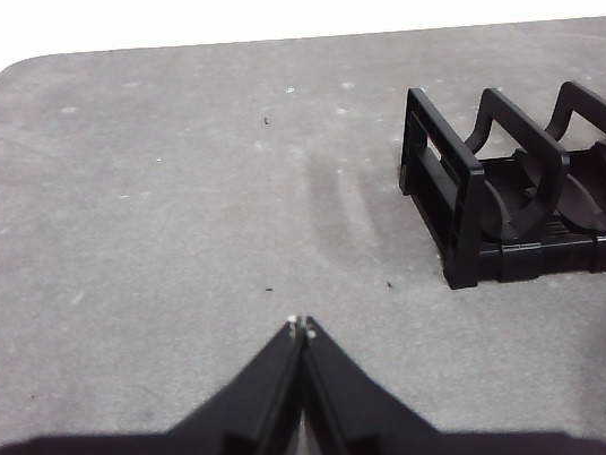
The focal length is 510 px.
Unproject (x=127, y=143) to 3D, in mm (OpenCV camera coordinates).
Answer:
(-163, -78, 478)

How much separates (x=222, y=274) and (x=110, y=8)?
546 millimetres

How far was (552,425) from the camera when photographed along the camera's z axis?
0.231 m

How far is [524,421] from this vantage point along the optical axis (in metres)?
0.232

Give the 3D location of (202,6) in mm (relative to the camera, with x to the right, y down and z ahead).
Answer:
(-138, -305, 711)

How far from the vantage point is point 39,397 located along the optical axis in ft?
0.826

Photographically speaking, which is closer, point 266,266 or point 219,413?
point 219,413

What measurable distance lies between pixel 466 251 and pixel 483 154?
17.0 centimetres

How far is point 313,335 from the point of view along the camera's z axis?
0.116 metres

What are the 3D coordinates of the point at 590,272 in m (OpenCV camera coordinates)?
(0.173, 0.027, 0.311)

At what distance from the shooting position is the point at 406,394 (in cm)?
24.6

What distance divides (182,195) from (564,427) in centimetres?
29.3

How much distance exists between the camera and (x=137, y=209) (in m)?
0.385

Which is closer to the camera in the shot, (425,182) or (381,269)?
(381,269)

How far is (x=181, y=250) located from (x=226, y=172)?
0.348 ft

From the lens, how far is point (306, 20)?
733mm

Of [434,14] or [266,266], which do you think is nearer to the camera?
[266,266]

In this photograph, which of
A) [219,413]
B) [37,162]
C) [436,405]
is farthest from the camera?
[37,162]

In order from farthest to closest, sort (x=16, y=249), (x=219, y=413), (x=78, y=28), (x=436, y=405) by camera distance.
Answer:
(x=78, y=28) > (x=16, y=249) > (x=436, y=405) > (x=219, y=413)

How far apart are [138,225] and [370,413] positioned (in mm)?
314

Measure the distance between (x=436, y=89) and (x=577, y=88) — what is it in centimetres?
21.9

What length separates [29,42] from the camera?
0.717 metres

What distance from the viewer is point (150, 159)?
1.479 ft
